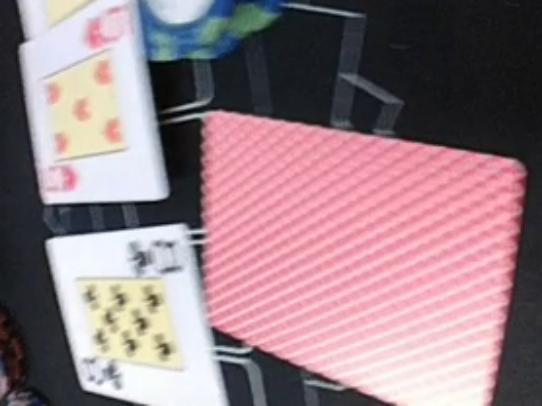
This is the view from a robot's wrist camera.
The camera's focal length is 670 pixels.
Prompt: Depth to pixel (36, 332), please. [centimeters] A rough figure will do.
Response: Approximately 28 centimeters.

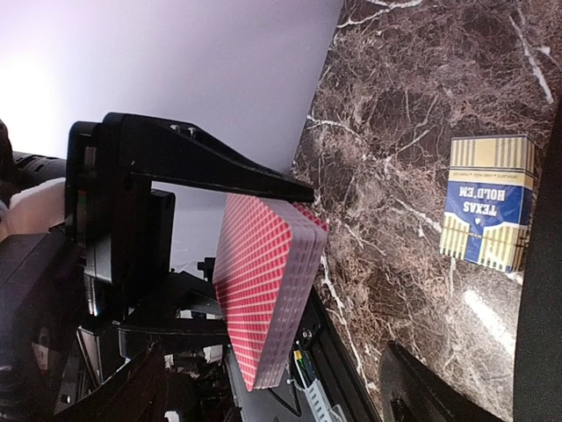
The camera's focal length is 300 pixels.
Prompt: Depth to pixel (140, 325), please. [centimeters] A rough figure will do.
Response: Approximately 12 centimeters.

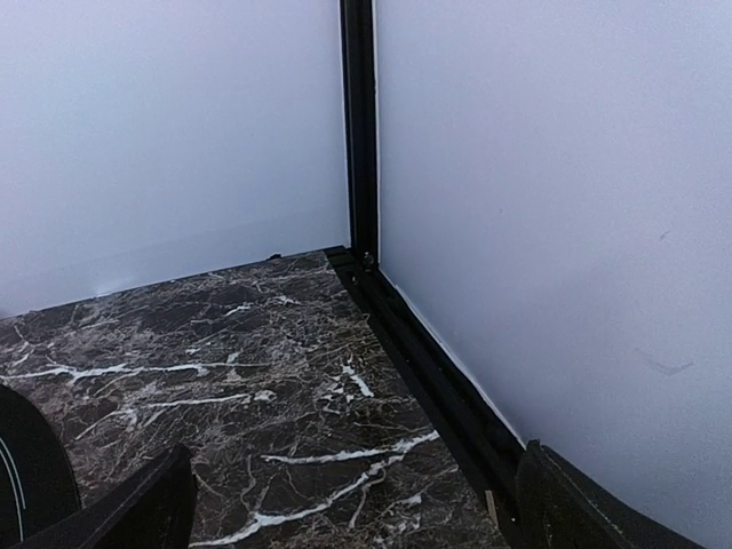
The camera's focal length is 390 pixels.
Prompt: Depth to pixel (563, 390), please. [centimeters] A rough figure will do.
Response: Approximately 23 centimeters.

